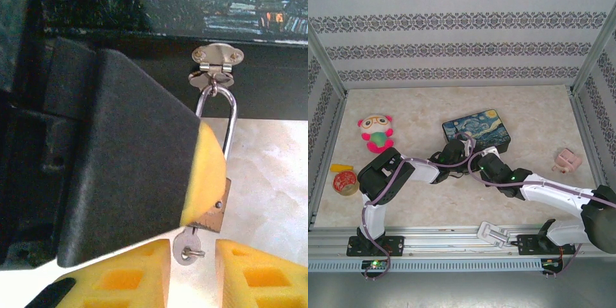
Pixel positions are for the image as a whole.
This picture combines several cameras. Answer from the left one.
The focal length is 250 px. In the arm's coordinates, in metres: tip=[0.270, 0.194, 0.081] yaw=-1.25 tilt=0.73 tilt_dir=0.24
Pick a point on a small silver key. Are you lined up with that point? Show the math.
Small silver key: at (186, 247)
Going straight down, the gripper lands at: (190, 248)
Error right in the image ≈ -0.002 m
Error up in the image ≈ 0.001 m
Image right, in the arm's axes = (cos(yaw), sin(yaw)) = (cos(-1.25), sin(-1.25)) = (0.315, -0.949)
Image up, in the arm's axes = (-sin(yaw), cos(yaw)) = (0.949, 0.315)
Move = error right × image right + error up × image up = -0.002 × (0.315, -0.949) + 0.001 × (0.949, 0.315) = (0.000, 0.002) m
Target = tip + move = (0.270, 0.194) + (0.000, 0.002) = (0.270, 0.196) m
Distance to move = √(0.000² + 0.002²) = 0.002 m
Lined up (within 0.02 m)? 0.002 < 0.02, so yes
